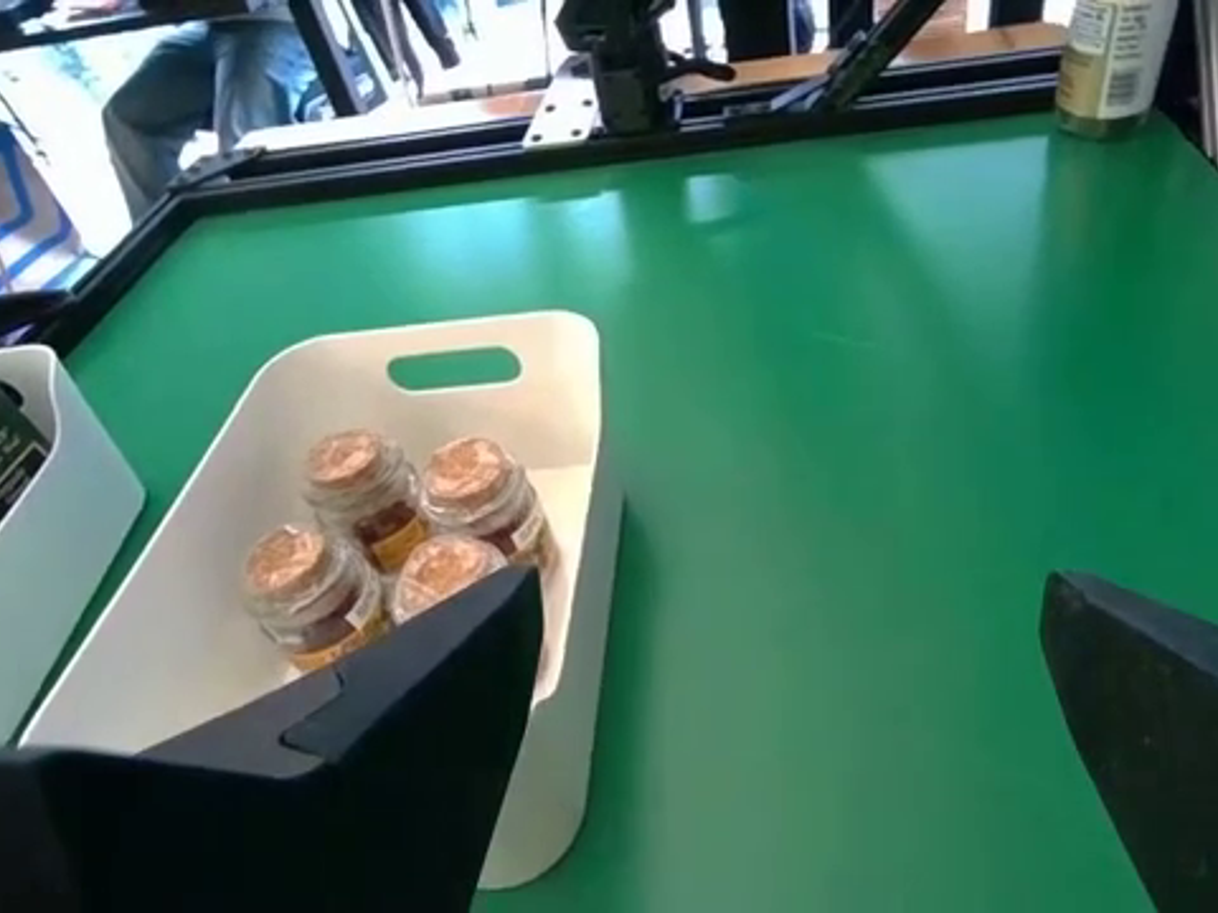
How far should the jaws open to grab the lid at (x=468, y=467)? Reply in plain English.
roughly 31 millimetres
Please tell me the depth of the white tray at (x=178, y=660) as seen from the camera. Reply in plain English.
266 millimetres, roughly.
